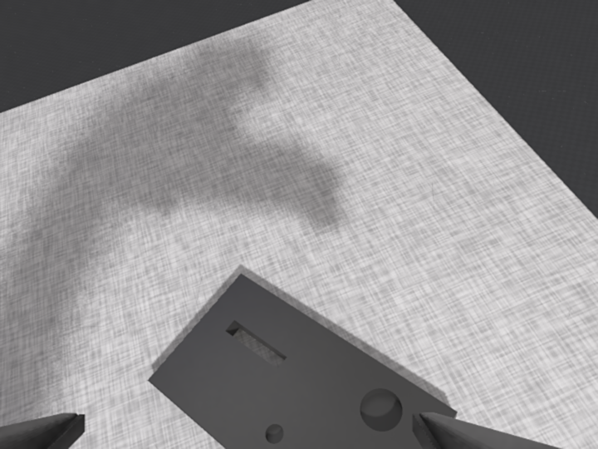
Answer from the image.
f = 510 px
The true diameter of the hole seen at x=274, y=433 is 0.010 m.
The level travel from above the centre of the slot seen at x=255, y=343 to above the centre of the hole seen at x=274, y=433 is 0.050 m.
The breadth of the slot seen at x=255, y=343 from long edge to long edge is 0.008 m.
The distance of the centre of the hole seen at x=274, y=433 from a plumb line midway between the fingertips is 0.035 m.
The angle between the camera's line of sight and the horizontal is 53°.
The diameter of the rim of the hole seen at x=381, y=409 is 0.021 m.
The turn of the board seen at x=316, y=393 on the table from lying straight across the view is 38°.
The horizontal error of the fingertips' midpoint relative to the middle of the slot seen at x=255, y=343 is 0.084 m.
